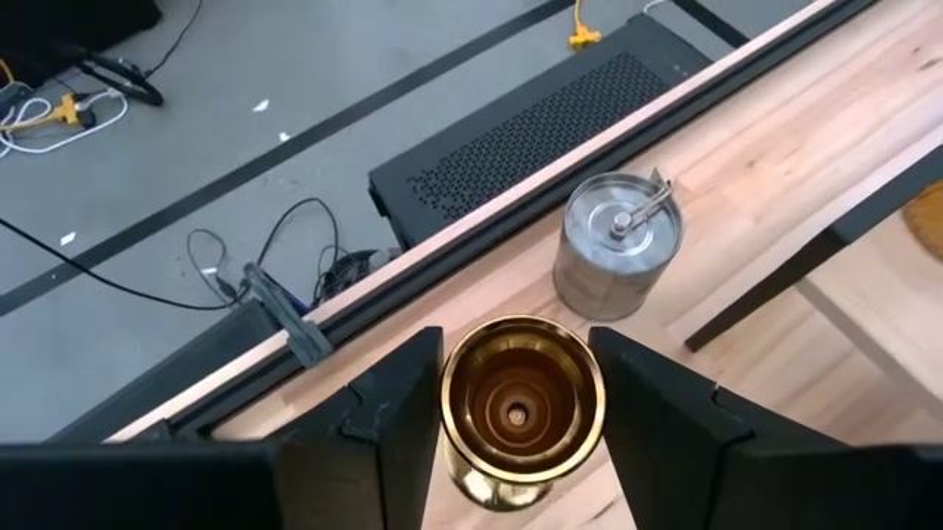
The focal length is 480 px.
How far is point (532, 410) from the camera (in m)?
0.103
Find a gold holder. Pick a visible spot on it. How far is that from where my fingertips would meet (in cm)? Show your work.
Where the fingertips would meet: at (519, 353), depth ~ 11.0 cm
Gold holder: at (522, 398), depth ~ 10.4 cm
Forward = object depth - fingertip depth = 10.4 - 11.0 = -0.6 cm
Right of the fingertips ~ 0.0 cm
Down from the fingertips ~ 0.9 cm
Straight-line distance = sqrt(forward**2 + right**2 + down**2) = sqrt((-0.6)**2 + 0.0**2 + 0.9**2) = 1.1 cm
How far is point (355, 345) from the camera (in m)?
0.375
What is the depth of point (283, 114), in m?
1.599
